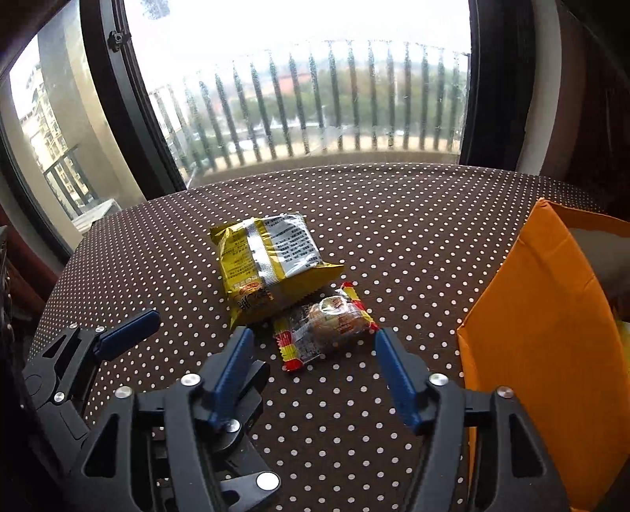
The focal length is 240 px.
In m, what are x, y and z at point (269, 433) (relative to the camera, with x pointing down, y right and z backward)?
(0.100, -0.028, -0.124)

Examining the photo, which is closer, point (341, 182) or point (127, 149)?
point (341, 182)

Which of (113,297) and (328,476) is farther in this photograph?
(113,297)

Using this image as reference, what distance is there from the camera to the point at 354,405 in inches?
5.13

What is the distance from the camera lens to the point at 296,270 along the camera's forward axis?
0.533 feet

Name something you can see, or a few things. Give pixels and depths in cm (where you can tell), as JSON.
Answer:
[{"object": "dotted tabletop", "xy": [394, 220], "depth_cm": 22.8}, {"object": "orange paper bag", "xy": [543, 315]}, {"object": "yellow bag", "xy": [268, 268], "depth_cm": 16.8}, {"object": "small clear packet", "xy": [327, 327]}]

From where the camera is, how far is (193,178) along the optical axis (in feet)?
1.750

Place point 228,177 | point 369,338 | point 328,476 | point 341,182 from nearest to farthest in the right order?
point 328,476
point 369,338
point 341,182
point 228,177

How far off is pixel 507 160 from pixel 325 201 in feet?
1.556

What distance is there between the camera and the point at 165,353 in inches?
6.47

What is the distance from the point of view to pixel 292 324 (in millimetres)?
169

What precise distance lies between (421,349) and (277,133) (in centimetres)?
49.0

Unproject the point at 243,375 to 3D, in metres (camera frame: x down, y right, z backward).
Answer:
(0.044, -0.030, -0.093)

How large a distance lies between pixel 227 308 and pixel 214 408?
126 millimetres

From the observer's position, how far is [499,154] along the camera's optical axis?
0.380m

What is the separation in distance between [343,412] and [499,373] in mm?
93

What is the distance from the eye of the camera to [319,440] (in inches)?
4.68

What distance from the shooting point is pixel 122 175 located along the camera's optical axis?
5.184 feet
